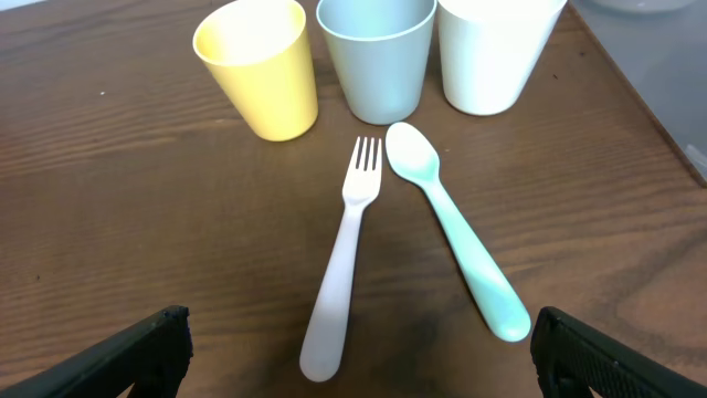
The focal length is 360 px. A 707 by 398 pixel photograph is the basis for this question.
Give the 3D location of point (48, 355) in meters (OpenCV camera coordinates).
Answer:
(-0.189, 0.095, 0.217)

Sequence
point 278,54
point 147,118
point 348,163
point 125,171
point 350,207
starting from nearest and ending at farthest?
point 278,54, point 350,207, point 348,163, point 125,171, point 147,118

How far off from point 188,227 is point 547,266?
236 millimetres

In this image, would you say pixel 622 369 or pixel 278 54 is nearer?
pixel 622 369

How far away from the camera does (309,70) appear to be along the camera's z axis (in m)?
0.255

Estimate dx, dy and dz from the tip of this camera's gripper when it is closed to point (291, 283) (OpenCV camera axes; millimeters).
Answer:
(-40, 18, 127)

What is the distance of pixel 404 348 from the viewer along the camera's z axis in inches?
7.60

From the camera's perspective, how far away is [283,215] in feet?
0.821

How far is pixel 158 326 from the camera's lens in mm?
83

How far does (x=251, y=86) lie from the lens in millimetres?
231

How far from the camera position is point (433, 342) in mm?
193

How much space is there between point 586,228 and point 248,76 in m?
0.227

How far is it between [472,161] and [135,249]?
0.804 feet

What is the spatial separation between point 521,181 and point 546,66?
122 millimetres

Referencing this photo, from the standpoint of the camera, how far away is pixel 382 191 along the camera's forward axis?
0.250 metres

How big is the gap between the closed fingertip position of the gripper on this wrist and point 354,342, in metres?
0.113

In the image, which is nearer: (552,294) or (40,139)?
(552,294)

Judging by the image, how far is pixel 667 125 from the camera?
0.809ft

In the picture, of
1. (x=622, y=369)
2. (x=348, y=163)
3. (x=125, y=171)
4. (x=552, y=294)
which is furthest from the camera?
(x=125, y=171)

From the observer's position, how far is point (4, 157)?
32.4 centimetres

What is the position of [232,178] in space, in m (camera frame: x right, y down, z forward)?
(-0.095, -0.016, 0.274)

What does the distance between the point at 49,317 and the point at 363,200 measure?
21.9 centimetres

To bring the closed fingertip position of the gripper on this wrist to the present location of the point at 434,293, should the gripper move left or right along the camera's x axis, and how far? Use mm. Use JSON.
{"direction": "right", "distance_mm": 46}

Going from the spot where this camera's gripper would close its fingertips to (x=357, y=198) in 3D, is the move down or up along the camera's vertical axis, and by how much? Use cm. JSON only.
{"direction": "up", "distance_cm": 3.5}

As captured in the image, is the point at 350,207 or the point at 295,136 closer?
the point at 350,207

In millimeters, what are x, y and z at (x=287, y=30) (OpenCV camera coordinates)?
(-50, -124, 261)
